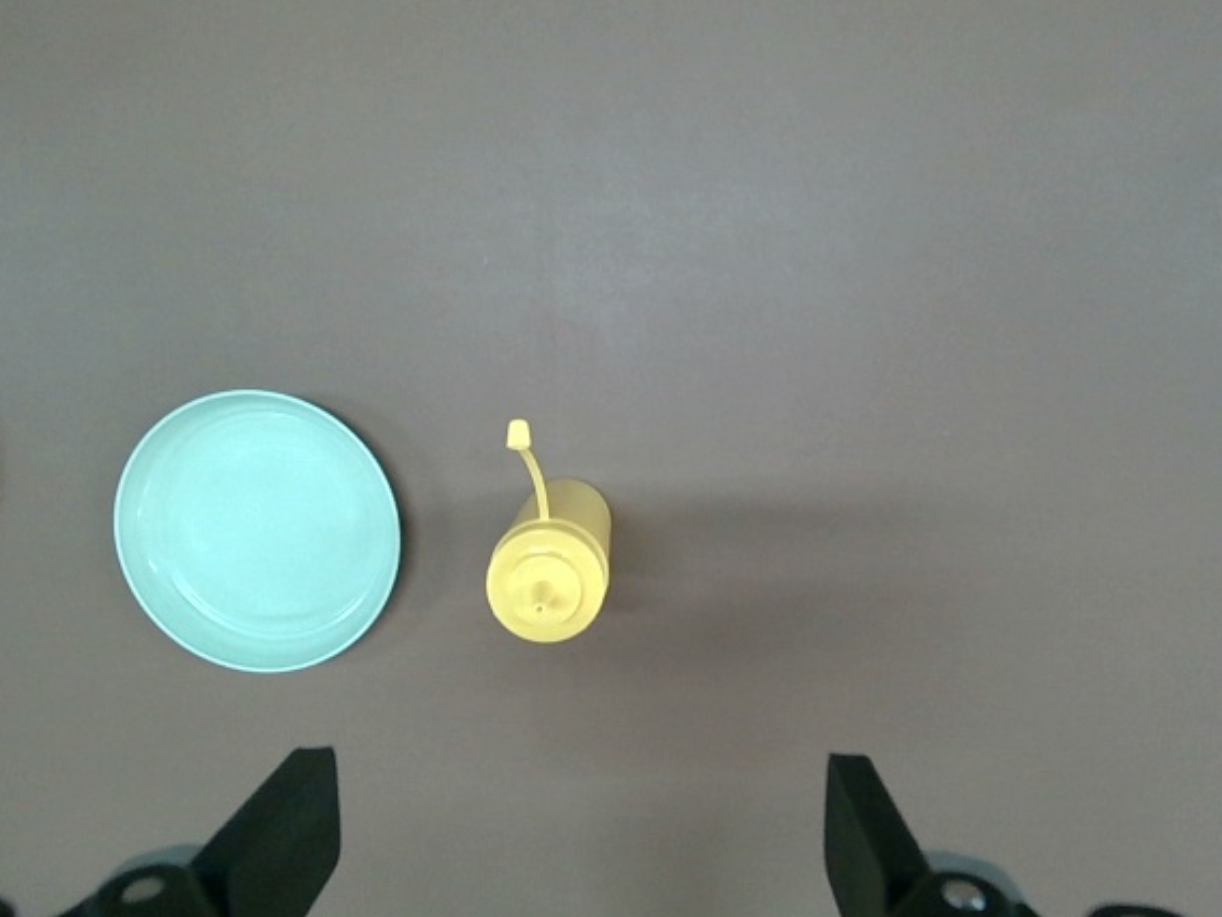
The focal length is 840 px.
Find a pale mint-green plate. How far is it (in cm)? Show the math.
Pixel: (254, 511)
Edges: (115, 530), (399, 530)
Size in pixels = 399 - 115 = 284 px
Actual size ~ 19.7 cm
Depth = focal length * actual size / size in pixels = 840 * 19.7 / 284 = 58.3 cm
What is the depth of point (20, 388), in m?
0.58
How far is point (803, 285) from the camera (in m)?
0.57
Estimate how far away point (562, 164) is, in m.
0.56
